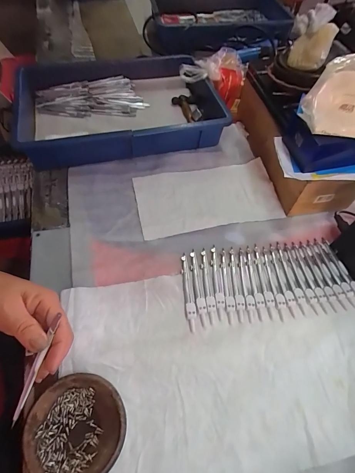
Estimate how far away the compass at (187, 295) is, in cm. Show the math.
Edge pixels: (185, 255), (192, 332)
Actual span ≈ 12.4 cm
Span in the image = sqrt((192 - 185)^2 + (332 - 255)^2) = 77 px
Focal length ≈ 270 px
Depth = focal length * actual span / span in the image = 270 * 12.4 / 77 = 43.5 cm
